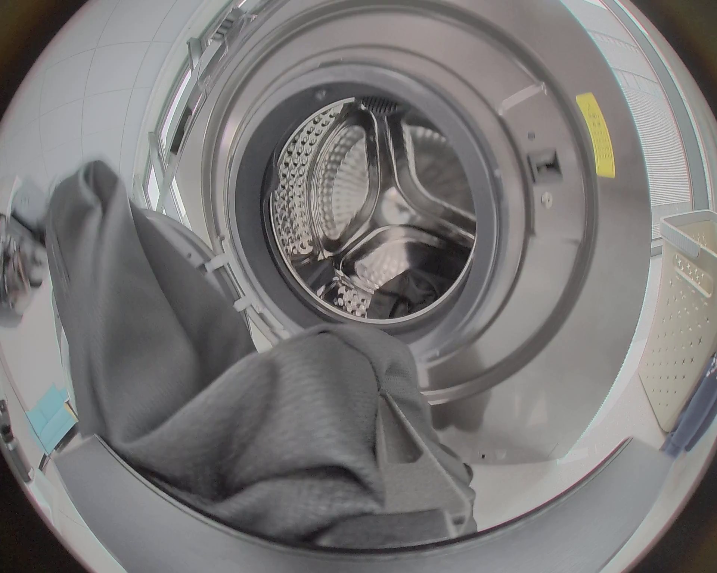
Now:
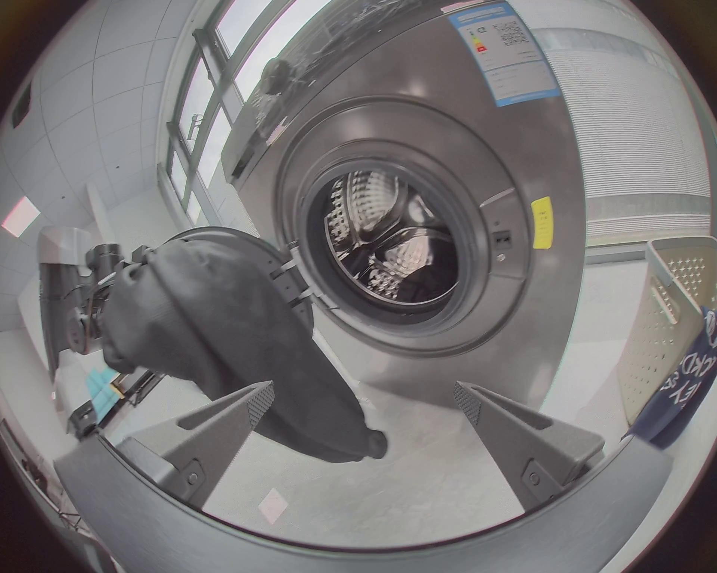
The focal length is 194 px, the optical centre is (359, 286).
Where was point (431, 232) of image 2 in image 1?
[411, 233]
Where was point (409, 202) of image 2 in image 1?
[382, 197]
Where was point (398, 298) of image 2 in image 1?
[370, 316]
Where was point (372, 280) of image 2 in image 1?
[337, 298]
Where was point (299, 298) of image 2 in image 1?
[227, 312]
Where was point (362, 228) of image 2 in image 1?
[326, 235]
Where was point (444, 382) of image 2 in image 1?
[442, 432]
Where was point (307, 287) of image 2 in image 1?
[241, 295]
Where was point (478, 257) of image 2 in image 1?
[509, 204]
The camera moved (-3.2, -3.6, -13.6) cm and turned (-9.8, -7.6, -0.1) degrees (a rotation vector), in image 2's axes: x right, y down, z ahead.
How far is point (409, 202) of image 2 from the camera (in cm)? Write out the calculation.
Same point in image 1: (382, 197)
Lens distortion: small
Corrected for the turn = (382, 197) rotated by (9.8, 7.6, 0.1) degrees = (413, 150)
Shift in y = 150 - 202 = -52 px
Pixels from centre = 150 - 286 = -136 px
Depth = (focal length * move down - pixels from centre * move ahead) / shift = (194 * (-3.6) - (-136) * (-13.6)) / (-52) = (-698.4 - 1849.6) / (-52) = -2548 / (-52) = 49.0 cm
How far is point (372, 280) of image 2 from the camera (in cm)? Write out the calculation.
Same point in image 1: (337, 298)
Lens distortion: small
Corrected for the turn = (337, 298) rotated by (9.8, 7.6, 0.1) degrees = (363, 265)
Shift in y = 265 - 280 = -15 px
Pixels from centre = 265 - 286 = -21 px
Depth = (focal length * move down - pixels from centre * move ahead) / shift = (194 * (-3.6) - (-21) * (-13.6)) / (-15) = (-698.4 - 285.6) / (-15) = -984 / (-15) = 65.6 cm
